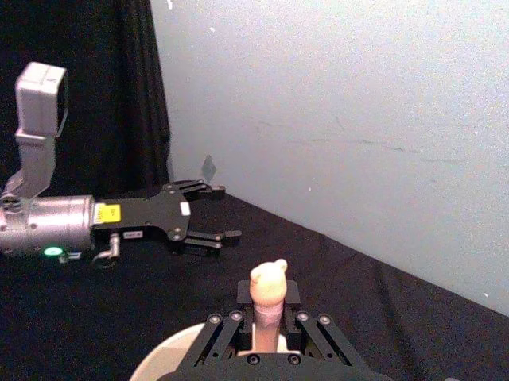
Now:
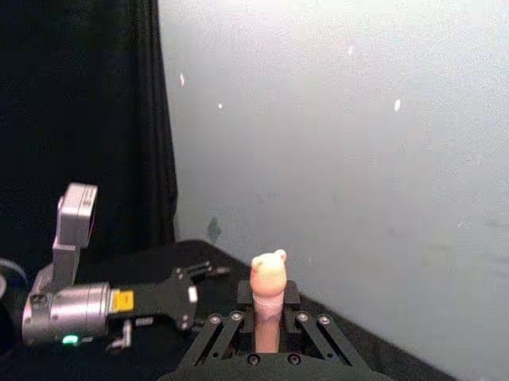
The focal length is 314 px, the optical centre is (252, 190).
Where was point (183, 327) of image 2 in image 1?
[175, 238]
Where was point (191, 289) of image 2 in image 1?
[183, 204]
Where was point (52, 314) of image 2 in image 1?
[30, 223]
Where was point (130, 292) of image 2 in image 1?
[117, 205]
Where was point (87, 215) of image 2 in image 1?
[53, 94]
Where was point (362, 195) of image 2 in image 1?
[367, 111]
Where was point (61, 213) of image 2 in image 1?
[20, 88]
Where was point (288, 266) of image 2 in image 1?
[286, 197]
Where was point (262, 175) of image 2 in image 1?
[258, 101]
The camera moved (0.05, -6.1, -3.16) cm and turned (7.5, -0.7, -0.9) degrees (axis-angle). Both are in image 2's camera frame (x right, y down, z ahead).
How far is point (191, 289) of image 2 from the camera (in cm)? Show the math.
Match in image 1: (183, 204)
Lens distortion: small
Without the rotation = (183, 204) rotated by (-7.5, 0.7, 0.9) degrees = (186, 244)
Shift in y = 244 - 289 = -45 px
Pixels from centre = 244 - 190 = 54 px
Depth = (focal length * move down - pixels from centre * move ahead) / shift = (314 * (-6.1) - 54 * (-3.16)) / (-45) = (-1915.4 - (-170.64)) / (-45) = -1744.76 / (-45) = 38.8 cm
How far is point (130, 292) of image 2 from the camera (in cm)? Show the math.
Match in image 1: (117, 205)
Lens distortion: small
Without the rotation = (117, 205) rotated by (-7.5, 0.7, 0.9) degrees = (119, 244)
Shift in y = 244 - 292 = -48 px
Pixels from centre = 244 - 190 = 54 px
Depth = (focal length * move down - pixels from centre * move ahead) / shift = (314 * (-6.1) - 54 * (-3.16)) / (-48) = (-1915.4 - (-170.64)) / (-48) = -1744.76 / (-48) = 36.3 cm
